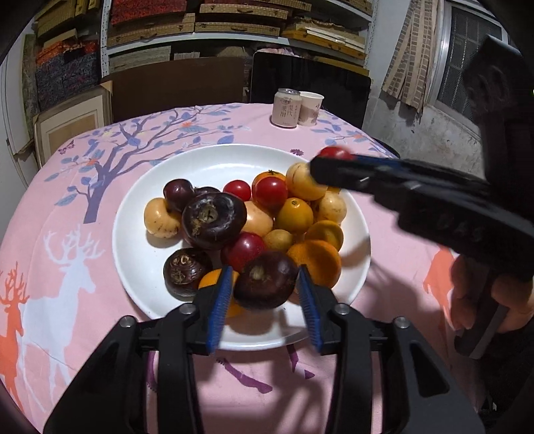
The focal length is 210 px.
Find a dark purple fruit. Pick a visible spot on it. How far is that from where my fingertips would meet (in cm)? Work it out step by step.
Where the fingertips would meet: at (263, 273), depth ≈ 13.1 cm
Dark purple fruit: at (266, 282), depth ≈ 11.1 cm
Ahead = object depth − fingertip depth = 11.1 − 13.1 = -2.0 cm
Right of the fingertips ≈ 0.2 cm
Down from the fingertips ≈ 0.0 cm
Total distance = √(ahead² + right² + down²) = √((-2.0)² + 0.2² + 0.0²) = 2.0 cm
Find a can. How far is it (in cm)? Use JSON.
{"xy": [286, 107], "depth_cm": 41.6}
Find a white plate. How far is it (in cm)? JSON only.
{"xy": [140, 255], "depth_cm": 16.1}
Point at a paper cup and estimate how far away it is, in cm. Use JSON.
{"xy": [312, 101], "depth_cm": 43.0}
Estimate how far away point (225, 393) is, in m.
0.107
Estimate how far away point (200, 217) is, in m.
0.139
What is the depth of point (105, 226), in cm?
19.2
